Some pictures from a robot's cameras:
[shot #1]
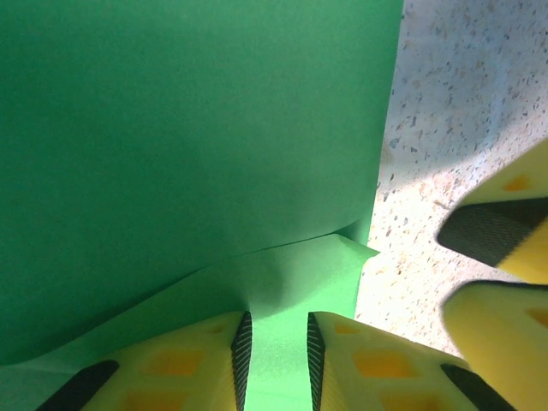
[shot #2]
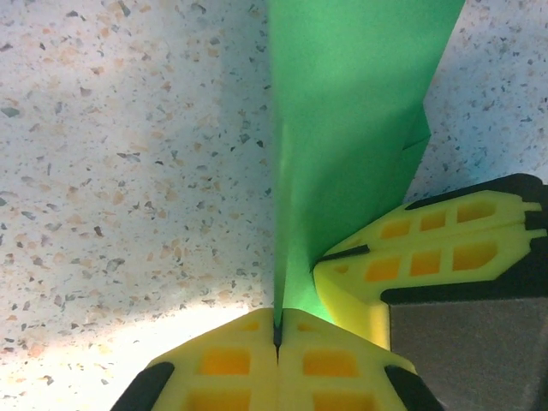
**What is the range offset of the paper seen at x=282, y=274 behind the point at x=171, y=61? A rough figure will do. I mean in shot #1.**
36 mm

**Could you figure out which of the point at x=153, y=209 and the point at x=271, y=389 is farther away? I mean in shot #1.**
the point at x=271, y=389

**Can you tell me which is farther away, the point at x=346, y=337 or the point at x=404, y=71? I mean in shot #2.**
the point at x=404, y=71

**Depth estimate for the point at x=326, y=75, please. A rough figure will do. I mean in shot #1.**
75 mm

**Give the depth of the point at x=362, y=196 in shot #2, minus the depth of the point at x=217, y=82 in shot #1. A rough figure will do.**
58 mm

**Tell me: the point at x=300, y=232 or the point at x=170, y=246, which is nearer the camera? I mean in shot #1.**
the point at x=170, y=246

